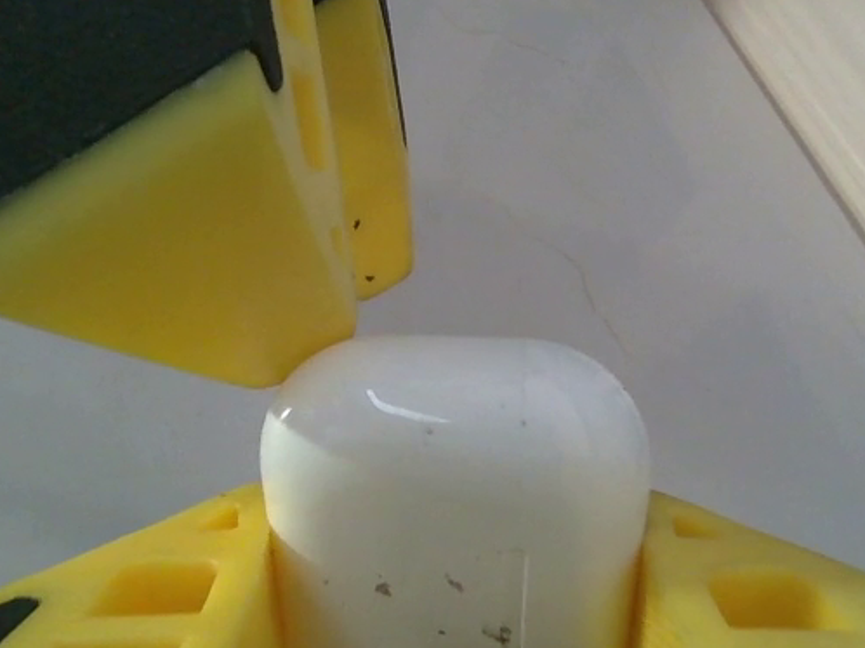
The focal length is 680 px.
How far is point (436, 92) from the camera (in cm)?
48.0
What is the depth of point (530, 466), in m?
0.07
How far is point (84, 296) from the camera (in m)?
0.07
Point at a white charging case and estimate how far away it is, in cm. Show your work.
Pixel: (454, 508)
Opposite edges: (268, 517), (645, 517)
Span in the image = 645 - 268 = 377 px
Actual span ~ 4.1 cm
Depth = focal length * actual span / span in the image = 680 * 4.1 / 377 = 7.4 cm
